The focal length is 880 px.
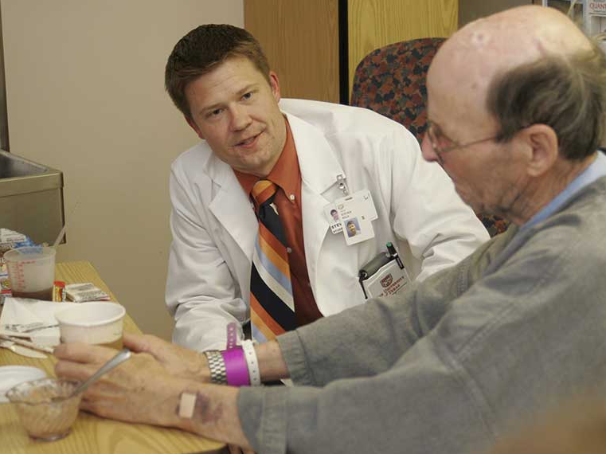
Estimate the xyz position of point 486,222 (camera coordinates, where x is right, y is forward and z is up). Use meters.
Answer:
(0.47, 2.26, 0.01)

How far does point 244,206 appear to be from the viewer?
2174 mm

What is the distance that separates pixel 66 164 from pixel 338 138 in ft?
5.09

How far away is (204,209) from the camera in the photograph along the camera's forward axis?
7.25 ft

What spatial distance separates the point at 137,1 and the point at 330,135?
1503mm

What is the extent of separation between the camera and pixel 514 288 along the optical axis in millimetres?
1162

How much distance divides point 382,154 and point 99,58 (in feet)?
5.33

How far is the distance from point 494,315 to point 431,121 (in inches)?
14.3

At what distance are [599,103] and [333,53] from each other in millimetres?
1975

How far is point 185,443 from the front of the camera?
4.00 ft

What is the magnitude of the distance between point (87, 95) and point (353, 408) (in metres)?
2.48

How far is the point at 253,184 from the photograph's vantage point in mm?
2174

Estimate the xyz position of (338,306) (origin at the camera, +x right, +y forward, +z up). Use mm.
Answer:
(81, 2049, -184)

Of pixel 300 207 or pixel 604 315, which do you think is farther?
pixel 300 207

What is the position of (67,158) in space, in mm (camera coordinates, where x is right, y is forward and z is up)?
(-902, 3377, 264)

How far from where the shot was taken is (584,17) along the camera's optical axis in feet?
8.79

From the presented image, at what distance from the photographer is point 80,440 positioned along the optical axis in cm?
122

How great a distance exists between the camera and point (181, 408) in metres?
1.25

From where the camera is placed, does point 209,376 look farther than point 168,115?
No

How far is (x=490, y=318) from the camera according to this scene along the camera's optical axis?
3.75 ft

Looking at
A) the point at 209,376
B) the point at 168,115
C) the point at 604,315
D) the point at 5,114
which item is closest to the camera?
the point at 604,315

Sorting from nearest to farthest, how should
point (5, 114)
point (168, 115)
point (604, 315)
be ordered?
point (604, 315) < point (5, 114) < point (168, 115)

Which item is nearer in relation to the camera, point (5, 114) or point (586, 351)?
point (586, 351)
